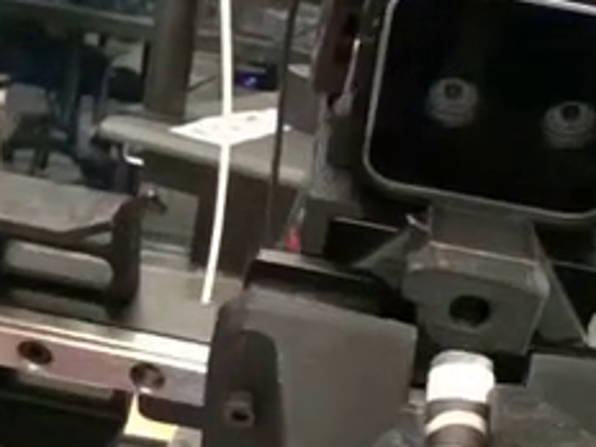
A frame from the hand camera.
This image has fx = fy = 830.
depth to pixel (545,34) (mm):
118
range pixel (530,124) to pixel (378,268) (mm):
34
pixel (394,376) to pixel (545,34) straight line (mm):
53
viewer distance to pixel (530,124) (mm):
131
